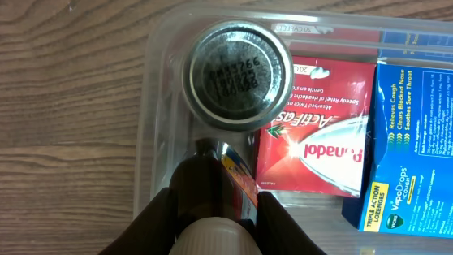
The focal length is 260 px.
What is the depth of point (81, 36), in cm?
19.9
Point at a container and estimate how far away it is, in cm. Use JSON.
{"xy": [341, 36], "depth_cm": 19.8}
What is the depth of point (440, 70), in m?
0.17
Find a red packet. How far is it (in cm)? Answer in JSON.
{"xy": [310, 154], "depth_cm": 16.9}
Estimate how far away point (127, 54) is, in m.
0.20
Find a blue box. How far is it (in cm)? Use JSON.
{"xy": [417, 199], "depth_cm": 16.7}
